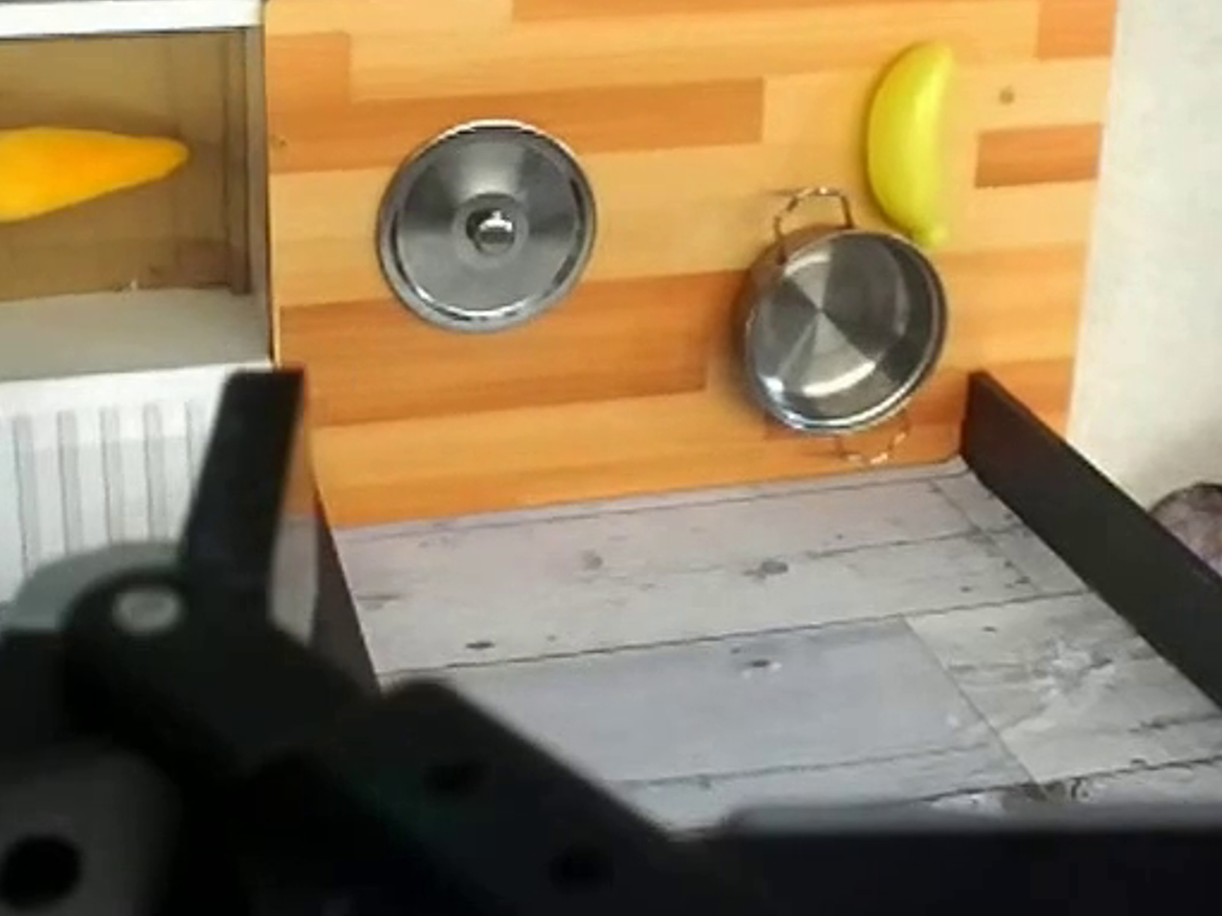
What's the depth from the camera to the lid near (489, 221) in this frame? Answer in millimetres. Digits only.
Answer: 784
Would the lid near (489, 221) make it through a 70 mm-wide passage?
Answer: No.
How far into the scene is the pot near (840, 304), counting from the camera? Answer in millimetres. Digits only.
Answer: 846
